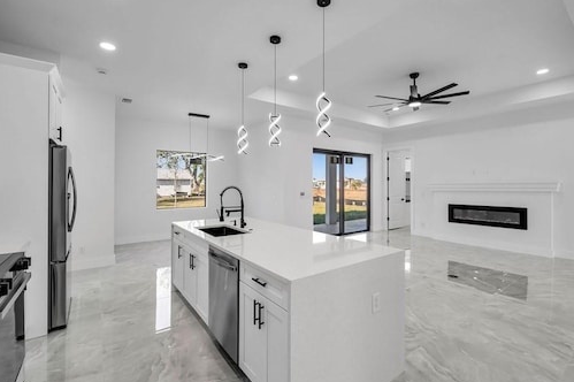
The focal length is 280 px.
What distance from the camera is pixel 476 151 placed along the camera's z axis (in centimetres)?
620

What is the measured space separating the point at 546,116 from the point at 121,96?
26.0 ft

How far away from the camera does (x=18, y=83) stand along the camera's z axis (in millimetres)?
2564

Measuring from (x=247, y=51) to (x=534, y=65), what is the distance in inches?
166

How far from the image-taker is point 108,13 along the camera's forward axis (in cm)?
262

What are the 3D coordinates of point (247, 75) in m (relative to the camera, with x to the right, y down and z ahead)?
(-0.55, -1.68, 4.08)

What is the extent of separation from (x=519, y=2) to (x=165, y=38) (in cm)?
360

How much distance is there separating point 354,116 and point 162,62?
4.34 metres

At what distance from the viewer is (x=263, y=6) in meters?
2.47

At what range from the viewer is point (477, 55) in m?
3.74

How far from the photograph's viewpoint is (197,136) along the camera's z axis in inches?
301

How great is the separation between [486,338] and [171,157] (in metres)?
7.11

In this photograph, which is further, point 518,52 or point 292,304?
point 518,52

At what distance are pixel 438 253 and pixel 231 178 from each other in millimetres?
5515

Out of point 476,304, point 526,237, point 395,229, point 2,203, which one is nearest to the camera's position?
point 2,203

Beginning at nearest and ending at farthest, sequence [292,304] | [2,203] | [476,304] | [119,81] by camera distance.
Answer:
[292,304] → [2,203] → [476,304] → [119,81]

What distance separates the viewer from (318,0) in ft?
7.67

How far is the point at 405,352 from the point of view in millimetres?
2309

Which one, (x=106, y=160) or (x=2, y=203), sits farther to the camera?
(x=106, y=160)

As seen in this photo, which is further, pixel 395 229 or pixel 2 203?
pixel 395 229

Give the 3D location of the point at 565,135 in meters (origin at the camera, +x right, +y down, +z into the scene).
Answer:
(5.17, -1.04, 5.01)

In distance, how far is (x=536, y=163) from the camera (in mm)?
5353

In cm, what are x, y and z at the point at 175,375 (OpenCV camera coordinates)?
(-81, 135, 216)
